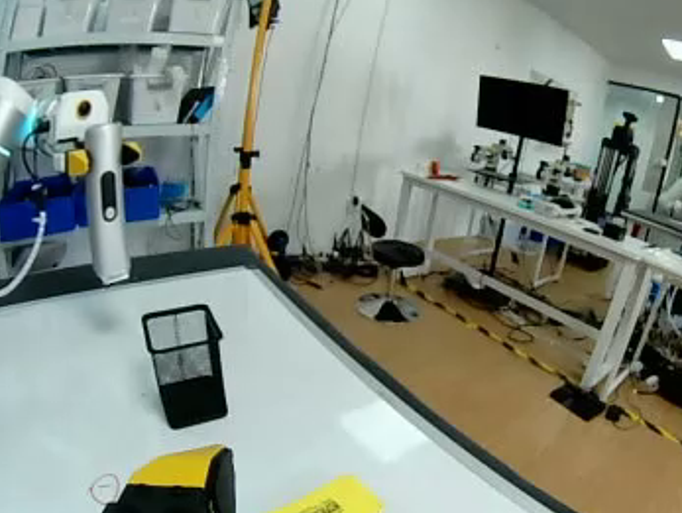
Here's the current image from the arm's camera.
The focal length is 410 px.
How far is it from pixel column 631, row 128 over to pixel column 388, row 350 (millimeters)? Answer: 3563 millimeters.
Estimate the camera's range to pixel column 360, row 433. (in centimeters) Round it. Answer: 40 centimeters.
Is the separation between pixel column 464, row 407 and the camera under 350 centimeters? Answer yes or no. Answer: Yes.
